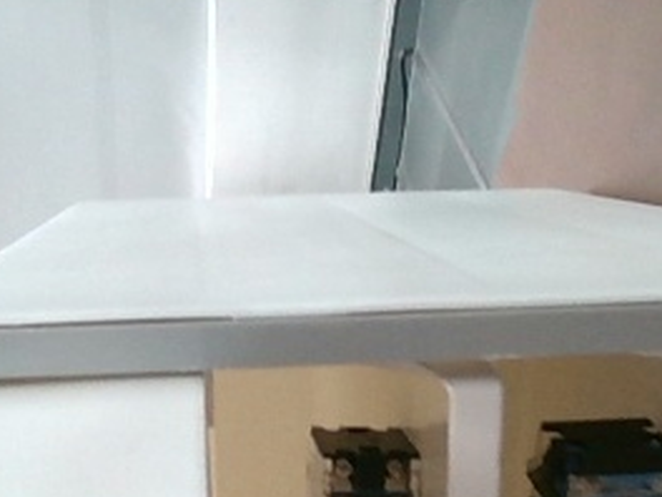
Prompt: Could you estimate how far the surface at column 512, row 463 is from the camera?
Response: It's about 11.0 in away.

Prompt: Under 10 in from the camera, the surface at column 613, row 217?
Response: no

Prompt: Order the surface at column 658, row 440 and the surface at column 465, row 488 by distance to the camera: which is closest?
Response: The surface at column 465, row 488 sits closer.

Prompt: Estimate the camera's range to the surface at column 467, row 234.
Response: Depth: 13.0 in.

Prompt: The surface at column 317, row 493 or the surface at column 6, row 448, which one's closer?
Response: The surface at column 6, row 448 is the nearer one.

